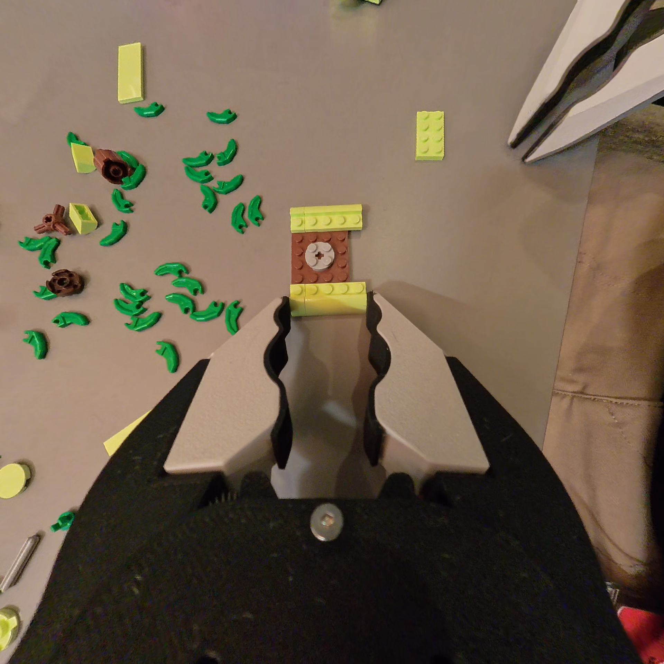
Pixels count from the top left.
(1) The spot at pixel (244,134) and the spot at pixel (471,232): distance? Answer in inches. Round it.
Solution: 6 in
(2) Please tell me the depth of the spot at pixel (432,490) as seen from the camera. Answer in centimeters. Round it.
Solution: 6 cm
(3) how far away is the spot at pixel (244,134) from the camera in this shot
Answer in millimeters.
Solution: 180 mm
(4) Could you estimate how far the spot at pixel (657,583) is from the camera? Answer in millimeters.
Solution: 136 mm
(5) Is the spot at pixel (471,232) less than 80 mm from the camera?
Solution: No
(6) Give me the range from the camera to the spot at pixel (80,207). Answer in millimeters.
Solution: 170 mm
